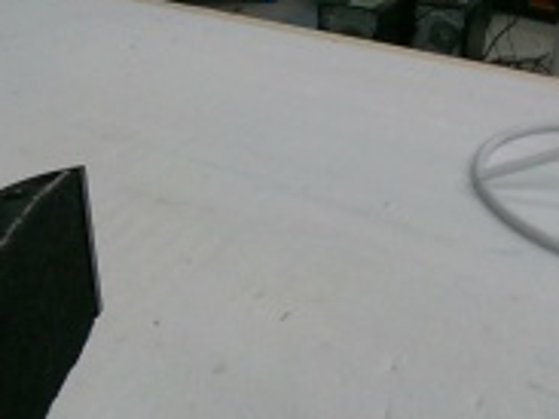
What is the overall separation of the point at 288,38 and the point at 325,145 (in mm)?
175

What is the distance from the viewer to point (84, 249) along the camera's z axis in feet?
0.320

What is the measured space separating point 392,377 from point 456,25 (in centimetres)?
160.5

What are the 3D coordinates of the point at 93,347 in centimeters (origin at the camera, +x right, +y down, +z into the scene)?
(-6.3, 4.6, 22.9)

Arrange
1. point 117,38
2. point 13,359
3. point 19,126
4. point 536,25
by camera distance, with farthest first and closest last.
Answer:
point 536,25 → point 117,38 → point 19,126 → point 13,359

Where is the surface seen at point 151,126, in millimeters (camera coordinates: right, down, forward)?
(-71, -46, 367)

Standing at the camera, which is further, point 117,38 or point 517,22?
point 517,22

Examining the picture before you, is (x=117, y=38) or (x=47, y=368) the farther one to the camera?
(x=117, y=38)

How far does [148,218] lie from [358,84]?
190mm

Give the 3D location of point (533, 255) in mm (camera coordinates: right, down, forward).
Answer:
(104, 19, 269)

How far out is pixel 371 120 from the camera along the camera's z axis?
0.377 metres

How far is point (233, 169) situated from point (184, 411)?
14.8cm

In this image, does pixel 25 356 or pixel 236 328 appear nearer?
pixel 25 356

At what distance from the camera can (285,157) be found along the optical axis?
34.0cm

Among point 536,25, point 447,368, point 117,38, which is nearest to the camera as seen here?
point 447,368

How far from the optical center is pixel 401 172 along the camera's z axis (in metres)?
0.328

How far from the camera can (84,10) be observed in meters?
0.558

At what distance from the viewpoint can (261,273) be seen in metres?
0.262

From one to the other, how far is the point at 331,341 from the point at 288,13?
2701mm

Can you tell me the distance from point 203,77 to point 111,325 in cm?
23.0

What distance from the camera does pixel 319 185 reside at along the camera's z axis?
31.8cm

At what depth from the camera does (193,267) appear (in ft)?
0.868

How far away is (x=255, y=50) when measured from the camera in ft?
1.561
